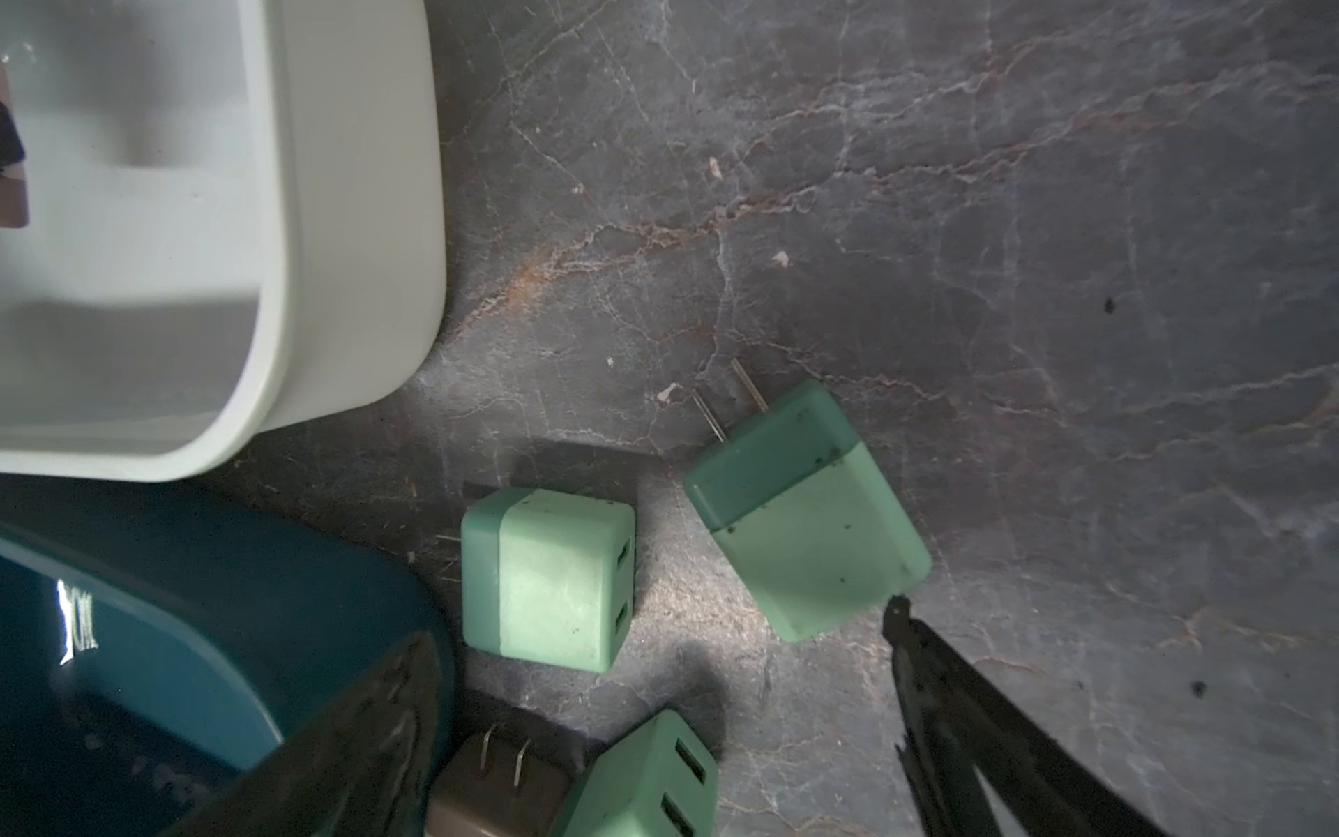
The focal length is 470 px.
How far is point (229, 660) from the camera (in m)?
0.110
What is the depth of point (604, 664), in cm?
12.8
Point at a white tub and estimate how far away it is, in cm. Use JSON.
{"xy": [225, 263], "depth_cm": 17.9}
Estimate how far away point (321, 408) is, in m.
0.126
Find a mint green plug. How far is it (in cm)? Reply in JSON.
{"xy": [644, 792], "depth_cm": 12.2}
